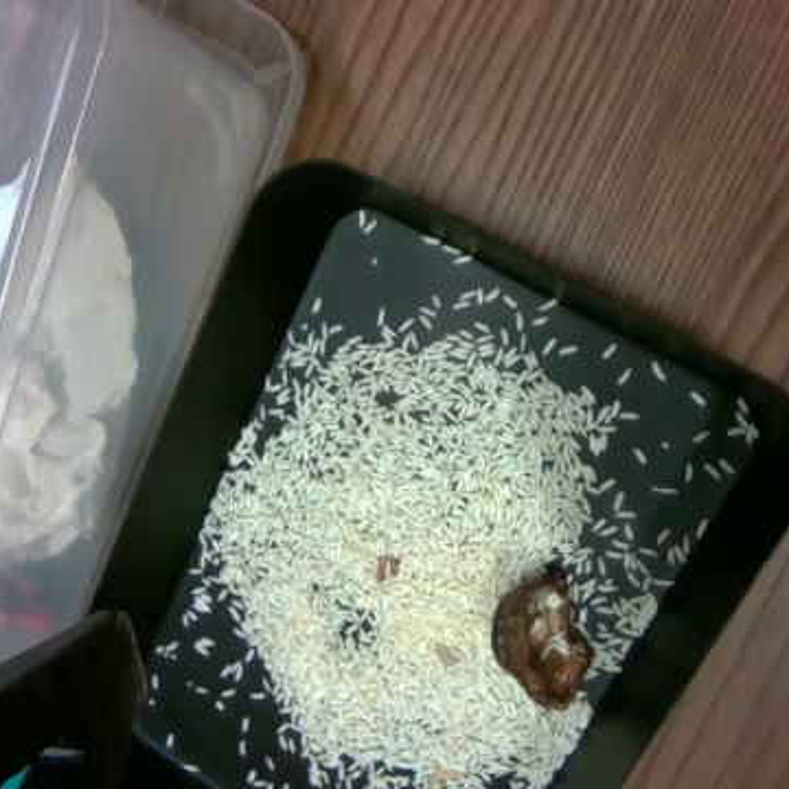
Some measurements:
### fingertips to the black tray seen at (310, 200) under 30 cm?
yes

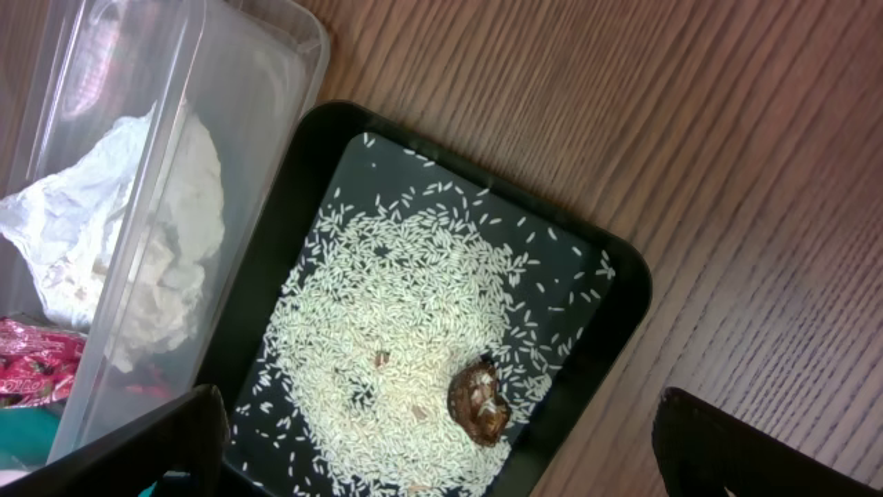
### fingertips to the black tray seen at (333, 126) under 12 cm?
no

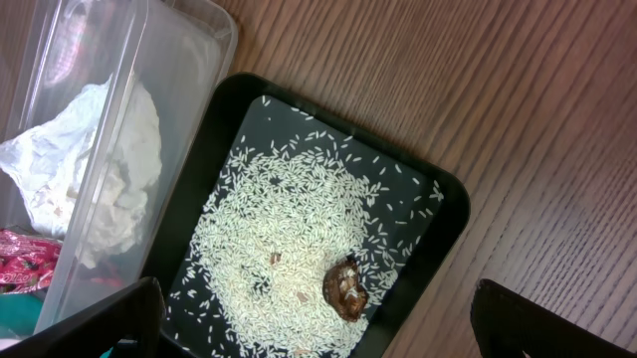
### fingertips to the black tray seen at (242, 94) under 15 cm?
no

